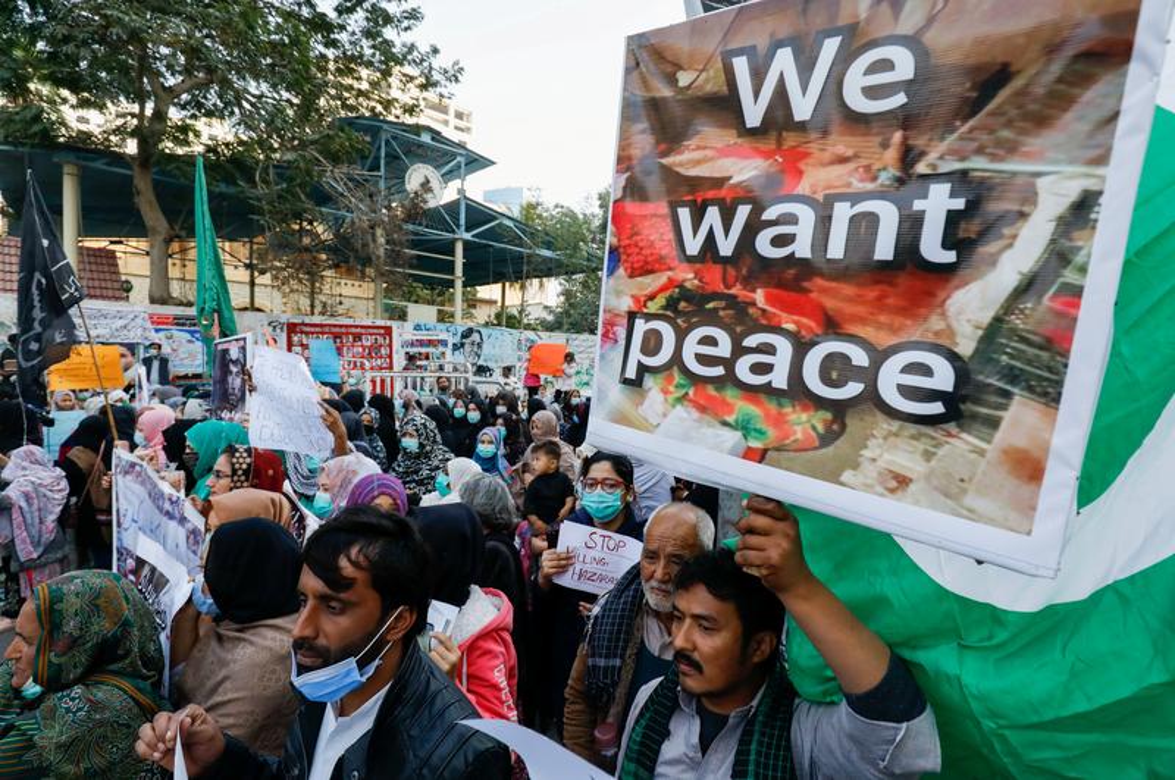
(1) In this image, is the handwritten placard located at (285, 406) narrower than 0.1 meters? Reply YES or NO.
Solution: NO
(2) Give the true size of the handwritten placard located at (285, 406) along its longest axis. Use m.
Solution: Around 0.42 meters
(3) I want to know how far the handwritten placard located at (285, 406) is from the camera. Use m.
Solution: Around 3.08 meters
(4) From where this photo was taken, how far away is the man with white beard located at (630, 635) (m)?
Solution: Around 1.86 meters
